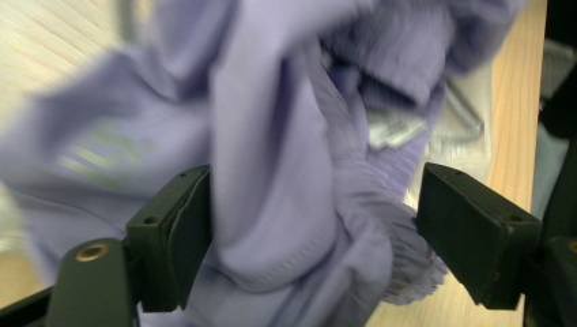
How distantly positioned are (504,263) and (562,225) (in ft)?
0.56

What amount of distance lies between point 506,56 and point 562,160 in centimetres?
8.8

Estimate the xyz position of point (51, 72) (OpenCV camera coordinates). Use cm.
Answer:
(-14.1, -5.4, 17.3)

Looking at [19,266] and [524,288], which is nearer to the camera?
[524,288]

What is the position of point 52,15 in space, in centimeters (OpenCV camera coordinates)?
(-15.4, -9.6, 19.1)

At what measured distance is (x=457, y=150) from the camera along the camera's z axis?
16.6cm

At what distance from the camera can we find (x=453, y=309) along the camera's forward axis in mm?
133

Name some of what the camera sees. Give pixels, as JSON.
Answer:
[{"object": "lilac garment", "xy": [286, 136]}]

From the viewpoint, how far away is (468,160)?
0.16 m

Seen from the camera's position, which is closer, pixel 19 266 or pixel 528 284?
pixel 528 284

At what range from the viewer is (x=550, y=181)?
0.20 meters

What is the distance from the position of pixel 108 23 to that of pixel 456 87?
226mm

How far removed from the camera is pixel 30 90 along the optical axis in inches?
6.56

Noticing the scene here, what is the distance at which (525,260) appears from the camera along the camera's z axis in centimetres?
6.2

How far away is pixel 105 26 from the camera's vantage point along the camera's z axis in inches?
7.54

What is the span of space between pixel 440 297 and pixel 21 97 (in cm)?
24.2

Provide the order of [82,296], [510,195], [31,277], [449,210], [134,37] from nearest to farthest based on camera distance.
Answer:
[82,296] → [449,210] → [31,277] → [510,195] → [134,37]

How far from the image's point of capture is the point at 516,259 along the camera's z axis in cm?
6.3
